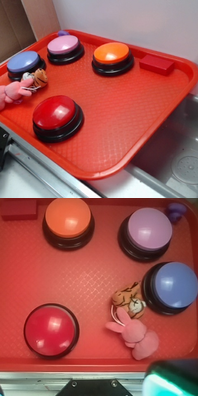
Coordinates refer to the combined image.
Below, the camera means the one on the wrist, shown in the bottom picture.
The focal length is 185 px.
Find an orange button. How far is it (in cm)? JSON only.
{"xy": [67, 217], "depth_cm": 27.5}
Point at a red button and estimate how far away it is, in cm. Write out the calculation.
Location: (50, 331)
Edge pixels: (23, 331), (78, 331)
Apparent span = 78 − 23 = 55 px
Physical span ≈ 8.0 cm
Depth = focal length × physical span / apparent span = 185 × 8.0 / 55 = 26.9 cm
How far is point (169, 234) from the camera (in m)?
0.28
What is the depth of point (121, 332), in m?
0.28
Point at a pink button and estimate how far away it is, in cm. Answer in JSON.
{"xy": [148, 230], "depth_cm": 27.3}
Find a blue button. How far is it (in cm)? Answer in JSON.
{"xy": [174, 285], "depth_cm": 26.8}
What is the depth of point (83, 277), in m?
0.30
